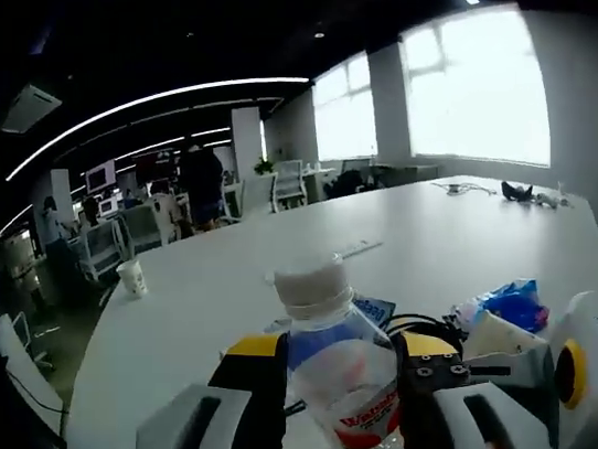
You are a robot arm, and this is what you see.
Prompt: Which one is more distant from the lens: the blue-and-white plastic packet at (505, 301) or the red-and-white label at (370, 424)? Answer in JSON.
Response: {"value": "blue-and-white plastic packet"}

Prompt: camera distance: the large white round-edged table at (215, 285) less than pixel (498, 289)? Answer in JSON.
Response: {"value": false}

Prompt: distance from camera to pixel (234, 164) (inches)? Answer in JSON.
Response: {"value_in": 215.1}

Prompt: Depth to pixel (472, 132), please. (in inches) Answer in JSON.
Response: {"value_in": 70.7}

